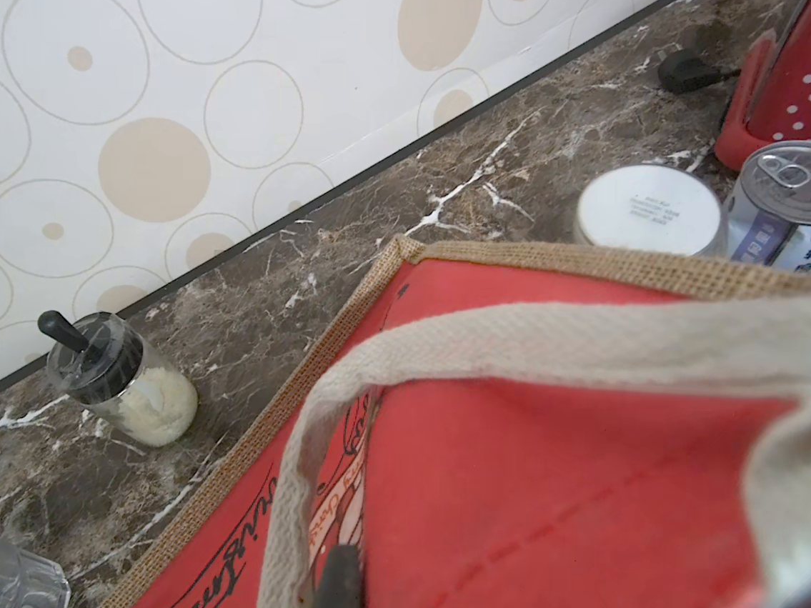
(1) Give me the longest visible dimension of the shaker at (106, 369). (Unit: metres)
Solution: 0.145 meters.
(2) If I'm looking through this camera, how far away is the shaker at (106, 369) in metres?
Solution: 0.340 meters.
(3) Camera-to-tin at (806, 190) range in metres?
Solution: 0.321 meters.
